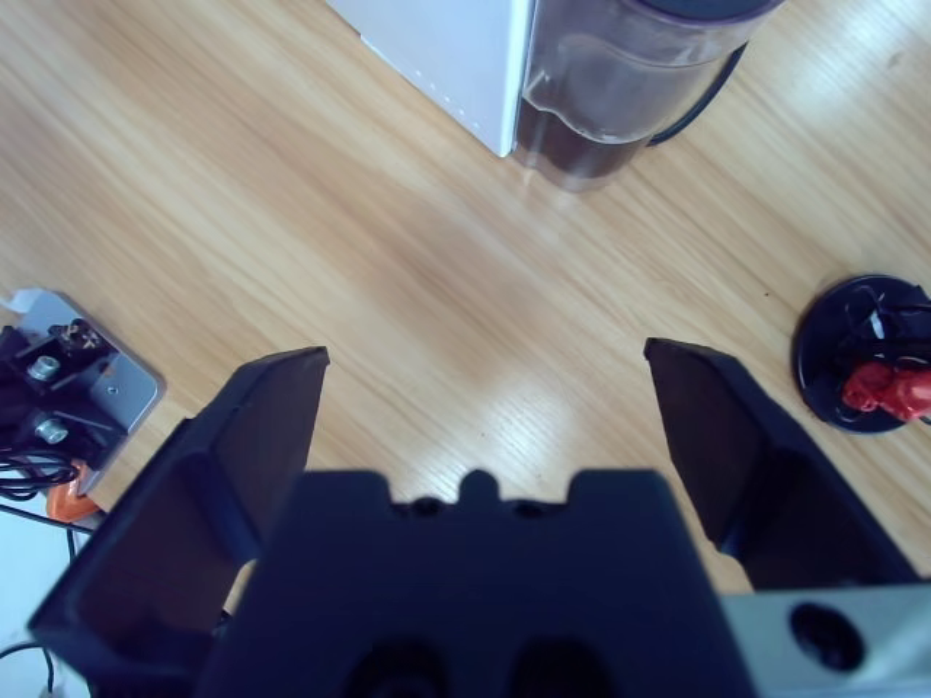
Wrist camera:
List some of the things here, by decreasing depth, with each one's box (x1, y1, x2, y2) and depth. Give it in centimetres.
- round black base: [791, 275, 930, 433]; 29.0 cm
- red figurine: [842, 362, 931, 422]; 23.6 cm
- coffee machine: [329, 0, 784, 192]; 18.6 cm

